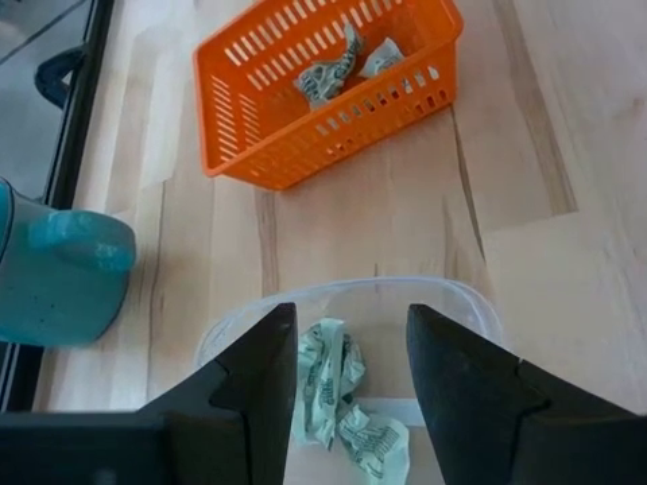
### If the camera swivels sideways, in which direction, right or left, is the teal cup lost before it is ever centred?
right

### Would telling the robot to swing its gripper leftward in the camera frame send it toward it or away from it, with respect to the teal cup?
toward it

